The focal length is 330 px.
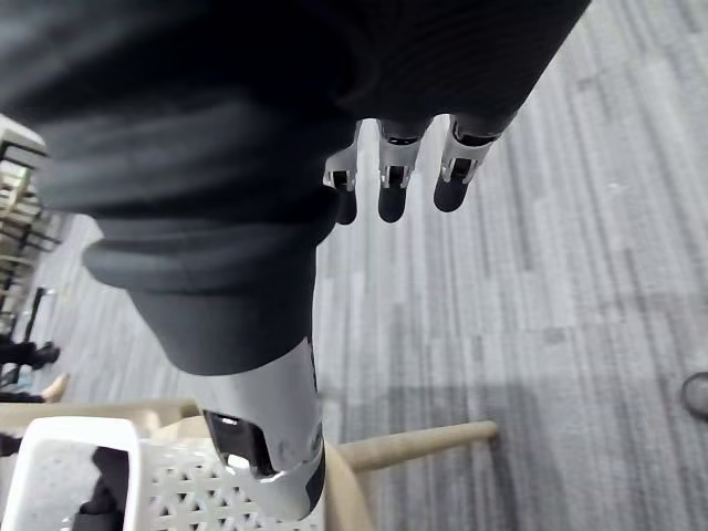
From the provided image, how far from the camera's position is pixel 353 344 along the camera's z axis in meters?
0.79

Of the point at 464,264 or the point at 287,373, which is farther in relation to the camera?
the point at 464,264

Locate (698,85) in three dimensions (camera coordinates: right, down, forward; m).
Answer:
(0.539, -0.291, 0.488)

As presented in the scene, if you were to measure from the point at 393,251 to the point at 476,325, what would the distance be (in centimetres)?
26.3

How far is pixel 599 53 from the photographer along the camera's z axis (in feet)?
1.96

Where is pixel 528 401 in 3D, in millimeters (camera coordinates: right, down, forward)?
(292, 198, 530)

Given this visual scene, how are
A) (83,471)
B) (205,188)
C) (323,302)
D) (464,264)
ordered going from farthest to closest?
(323,302) > (464,264) > (83,471) > (205,188)

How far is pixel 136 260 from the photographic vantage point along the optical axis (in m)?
0.05

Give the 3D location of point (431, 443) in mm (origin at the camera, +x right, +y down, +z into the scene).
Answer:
(99, 189, 378)

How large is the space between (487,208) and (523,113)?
205 mm

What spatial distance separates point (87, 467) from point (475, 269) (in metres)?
0.63

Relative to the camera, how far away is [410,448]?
0.35 m

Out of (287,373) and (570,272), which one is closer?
(287,373)

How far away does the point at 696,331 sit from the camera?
427mm

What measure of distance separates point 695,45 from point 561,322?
19.12 inches

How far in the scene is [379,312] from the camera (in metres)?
0.77

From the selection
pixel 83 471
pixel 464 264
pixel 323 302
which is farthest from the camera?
pixel 323 302

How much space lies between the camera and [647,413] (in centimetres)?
43.8

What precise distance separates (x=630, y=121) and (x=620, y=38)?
175mm

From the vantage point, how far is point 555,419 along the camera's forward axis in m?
0.50

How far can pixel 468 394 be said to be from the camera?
0.59 metres

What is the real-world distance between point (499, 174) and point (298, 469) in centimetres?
72.4

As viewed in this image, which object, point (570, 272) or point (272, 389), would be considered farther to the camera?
point (570, 272)
